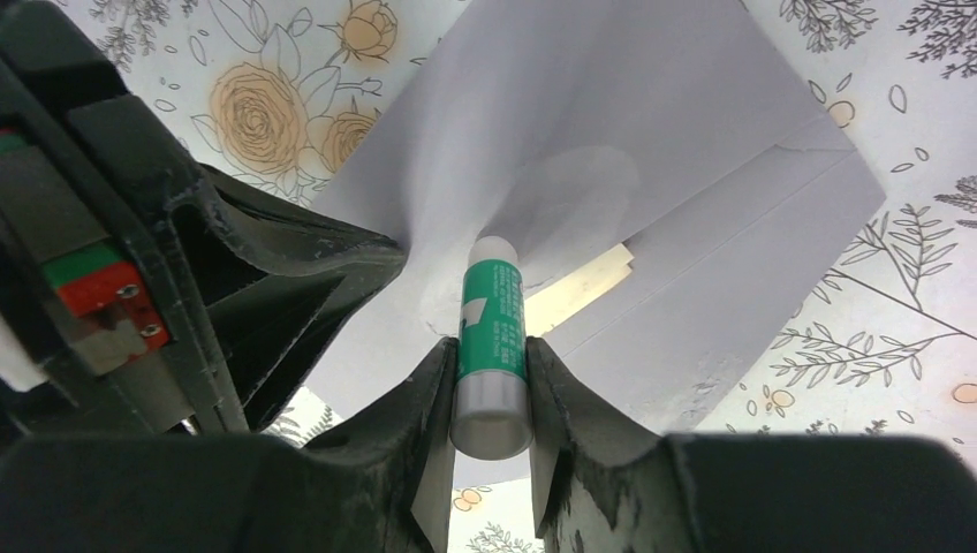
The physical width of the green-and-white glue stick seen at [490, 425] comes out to 17 millimeters.
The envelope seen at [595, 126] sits 158 millimeters from the camera.
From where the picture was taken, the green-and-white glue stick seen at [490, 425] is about 114 millimeters away.
